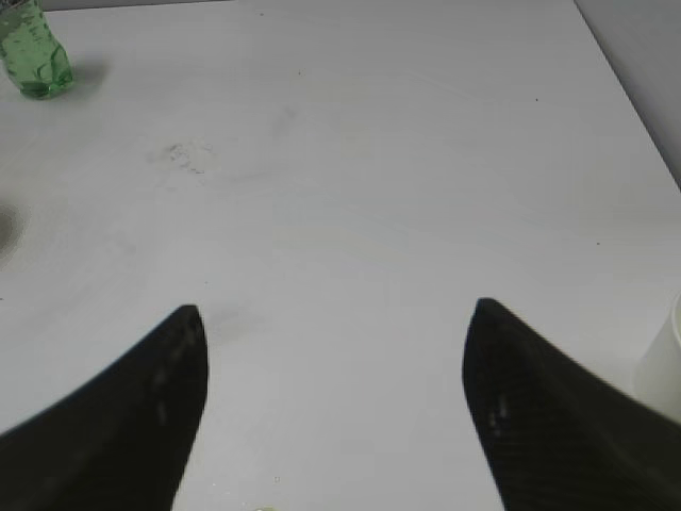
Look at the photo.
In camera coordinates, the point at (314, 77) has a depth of 21.2 in.
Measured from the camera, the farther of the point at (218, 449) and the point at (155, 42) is the point at (155, 42).
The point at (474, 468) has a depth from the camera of 12.3 in.
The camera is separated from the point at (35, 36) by 19.8 in.
